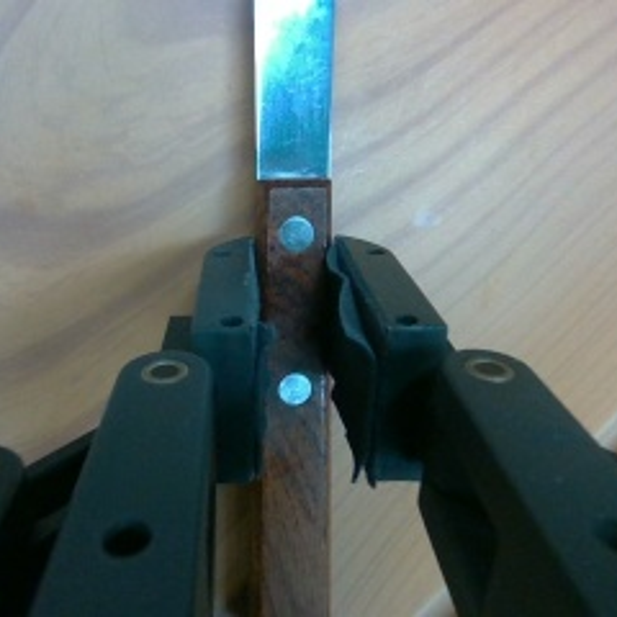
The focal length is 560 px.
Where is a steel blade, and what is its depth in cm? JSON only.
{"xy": [294, 88], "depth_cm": 9.4}
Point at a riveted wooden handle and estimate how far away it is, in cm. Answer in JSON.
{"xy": [296, 386], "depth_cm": 9.5}
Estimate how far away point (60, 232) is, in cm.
9.9
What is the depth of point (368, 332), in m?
0.081
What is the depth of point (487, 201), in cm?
12.3
